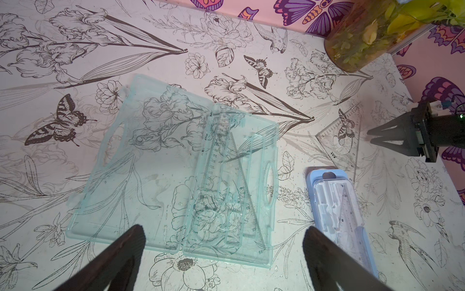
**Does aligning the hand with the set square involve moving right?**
yes

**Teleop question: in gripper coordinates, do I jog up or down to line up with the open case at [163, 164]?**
down

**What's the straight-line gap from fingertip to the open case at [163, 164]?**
8.3 inches

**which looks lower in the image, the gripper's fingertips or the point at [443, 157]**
the gripper's fingertips

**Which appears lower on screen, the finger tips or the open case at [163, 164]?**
the finger tips

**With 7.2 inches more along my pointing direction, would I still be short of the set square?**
yes

